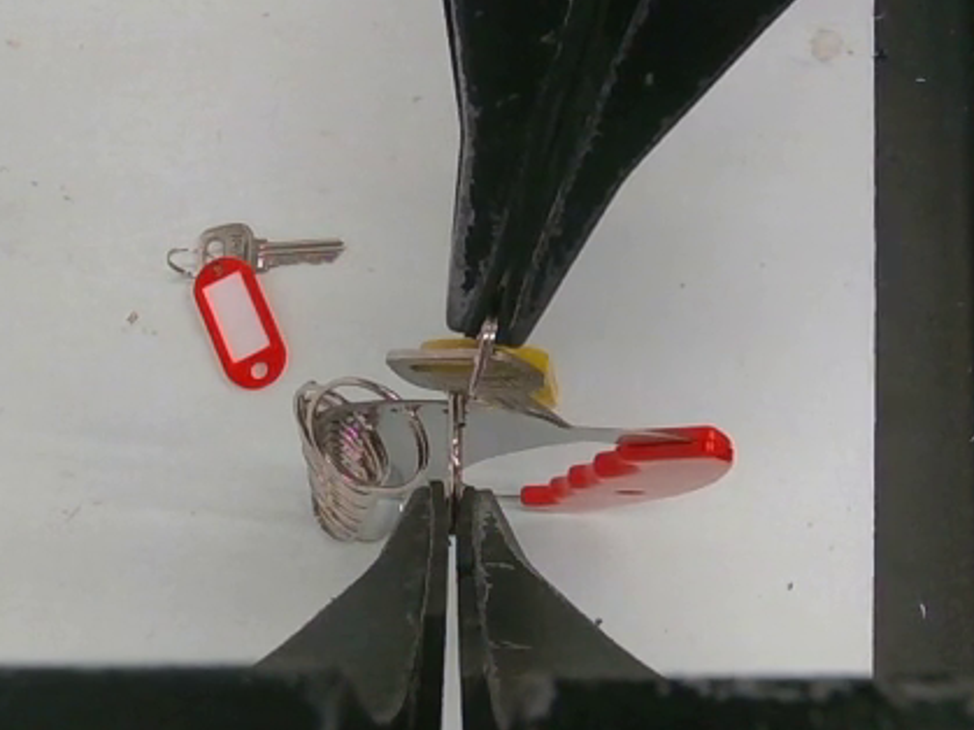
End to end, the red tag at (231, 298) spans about 4.8 cm.
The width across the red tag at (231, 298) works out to 2.2 cm.
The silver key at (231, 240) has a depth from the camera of 32.0 cm.
